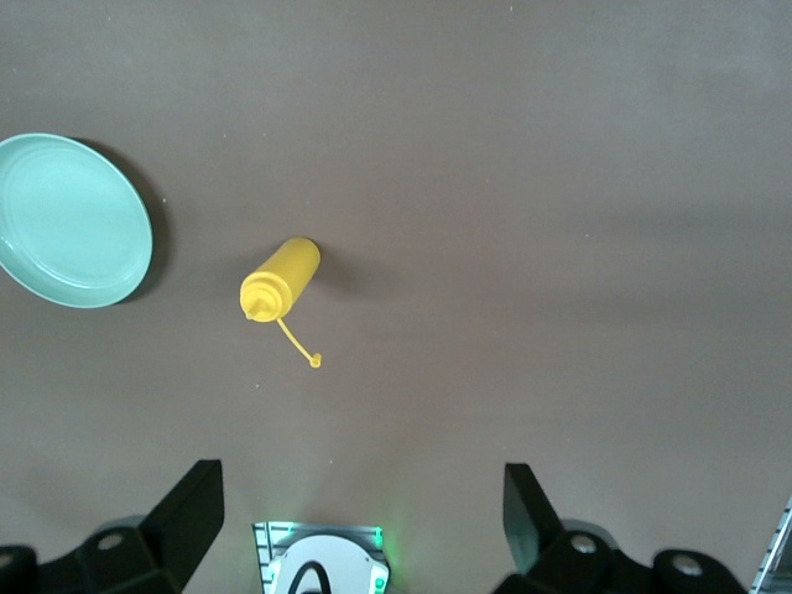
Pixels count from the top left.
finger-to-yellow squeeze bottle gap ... 11.1 in
